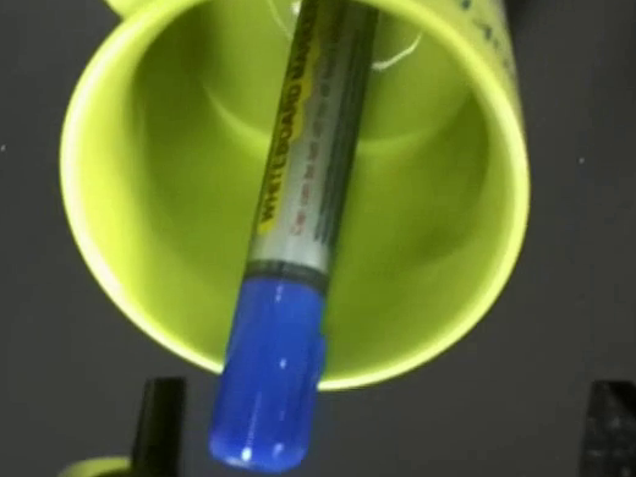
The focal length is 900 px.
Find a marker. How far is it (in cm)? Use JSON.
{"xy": [283, 240], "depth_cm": 18.3}
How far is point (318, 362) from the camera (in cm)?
18.1
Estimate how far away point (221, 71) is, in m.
0.234
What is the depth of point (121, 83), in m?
0.172
